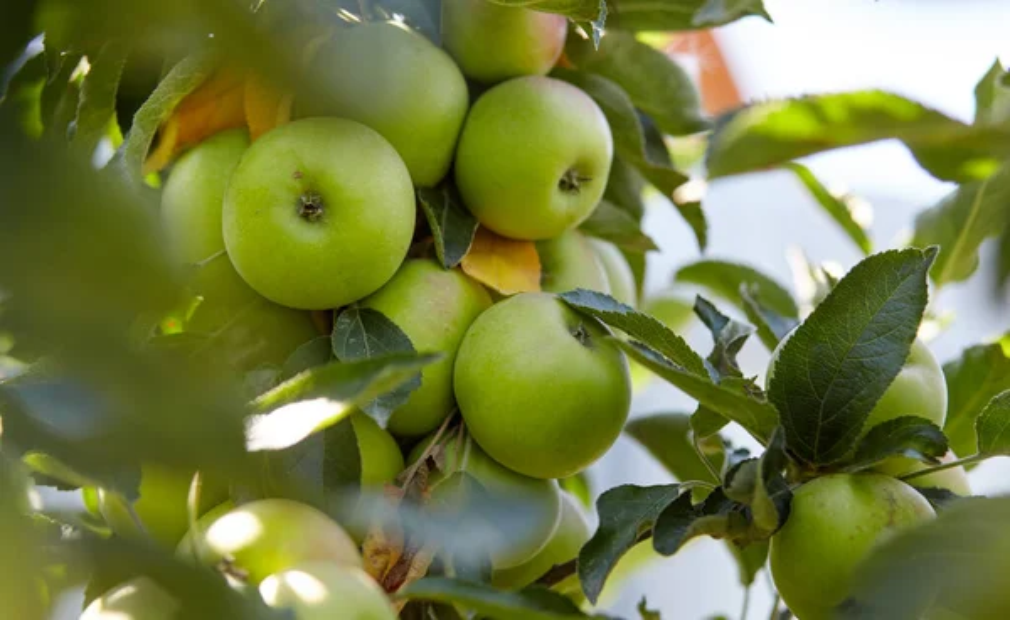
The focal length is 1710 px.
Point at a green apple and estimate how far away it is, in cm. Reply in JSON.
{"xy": [318, 213], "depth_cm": 61.0}
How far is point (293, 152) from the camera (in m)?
0.610
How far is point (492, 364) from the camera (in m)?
0.617
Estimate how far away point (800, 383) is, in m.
0.604
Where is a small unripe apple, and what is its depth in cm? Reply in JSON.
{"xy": [541, 386], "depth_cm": 61.1}
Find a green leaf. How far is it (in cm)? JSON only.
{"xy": [849, 354], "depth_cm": 59.6}
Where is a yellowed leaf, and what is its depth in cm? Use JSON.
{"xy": [502, 263], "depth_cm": 67.2}
